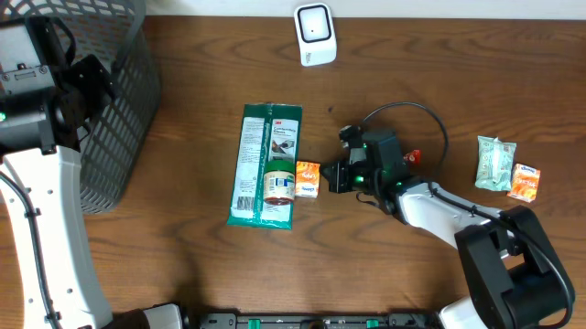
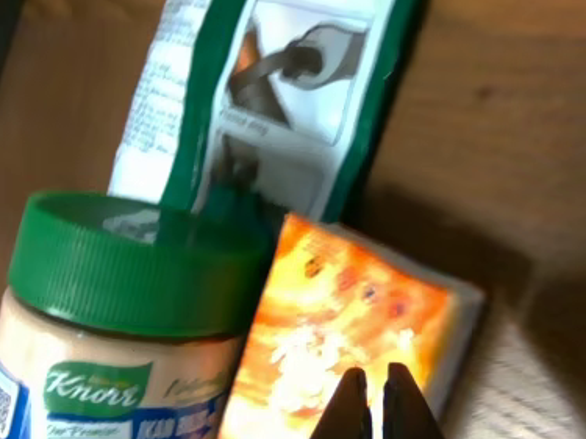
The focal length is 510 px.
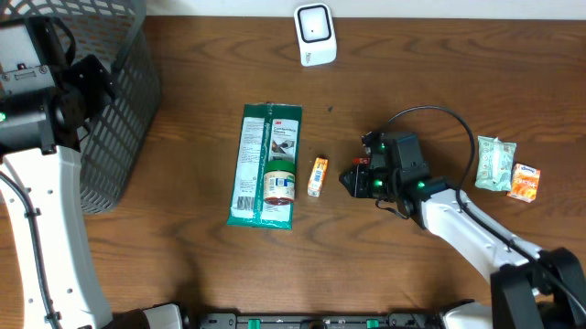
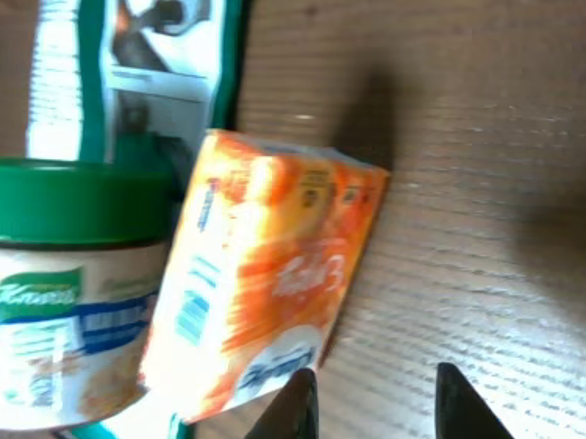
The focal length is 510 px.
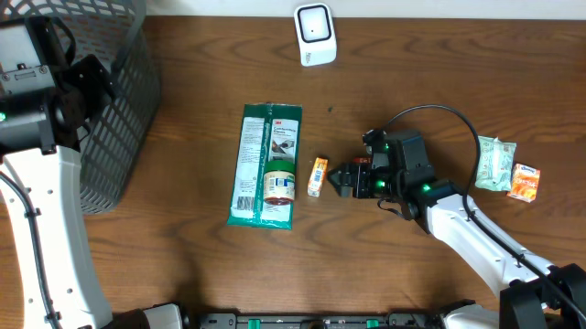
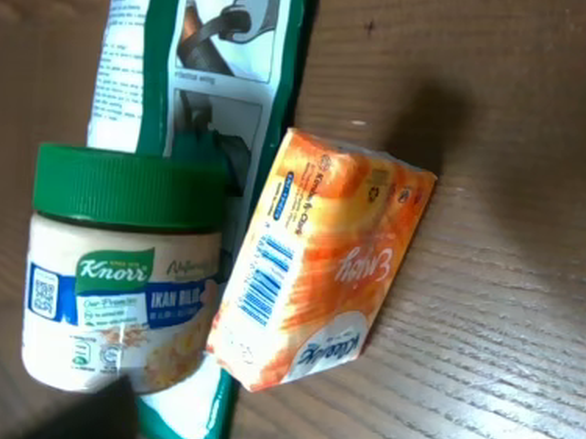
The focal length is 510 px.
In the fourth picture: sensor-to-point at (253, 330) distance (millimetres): 134
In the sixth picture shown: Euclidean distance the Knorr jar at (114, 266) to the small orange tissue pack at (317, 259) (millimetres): 75
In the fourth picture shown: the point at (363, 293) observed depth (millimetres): 161
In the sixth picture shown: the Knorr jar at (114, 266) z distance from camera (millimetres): 176
